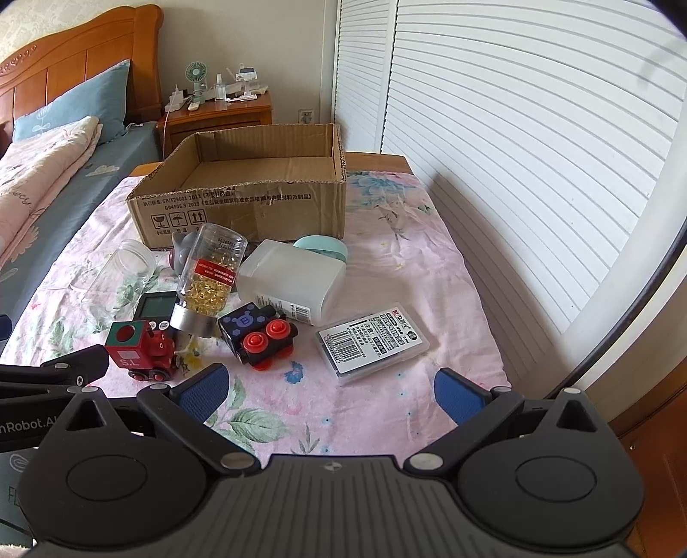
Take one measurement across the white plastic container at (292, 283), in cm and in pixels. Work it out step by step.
Actual size ~ 6.1 cm
Edges: (279, 310), (300, 248)
Apparent size = sqrt((300 - 279)**2 + (310 - 248)**2) = 65 px
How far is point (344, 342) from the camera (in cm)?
26.1
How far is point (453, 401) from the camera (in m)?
0.11
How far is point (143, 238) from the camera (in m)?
0.34
